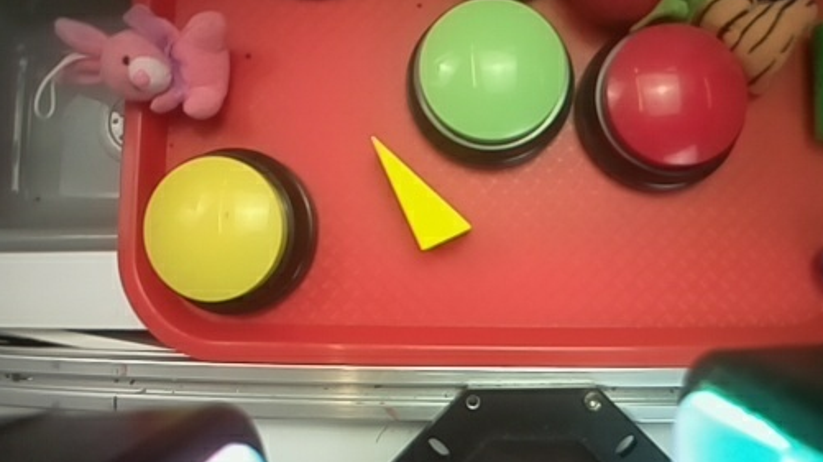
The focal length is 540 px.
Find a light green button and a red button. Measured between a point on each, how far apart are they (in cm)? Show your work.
Light green button: pixel (491, 74), depth ≈ 25.7 cm
Red button: pixel (671, 96), depth ≈ 25.6 cm
Offset in the image plane ≈ 8.6 cm
Depth offset = 25.7 − 25.6 = 0.1 cm
Distance = √(offset in the image plane² + depth offset²) = √(8.6² + 0.1²) = 8.6 cm
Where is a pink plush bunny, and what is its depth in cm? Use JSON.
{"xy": [153, 63], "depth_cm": 24.9}
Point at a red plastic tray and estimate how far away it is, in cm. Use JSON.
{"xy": [638, 303], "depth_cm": 28.6}
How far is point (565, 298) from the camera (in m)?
0.286
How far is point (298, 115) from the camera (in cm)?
28.7
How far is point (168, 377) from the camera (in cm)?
28.2
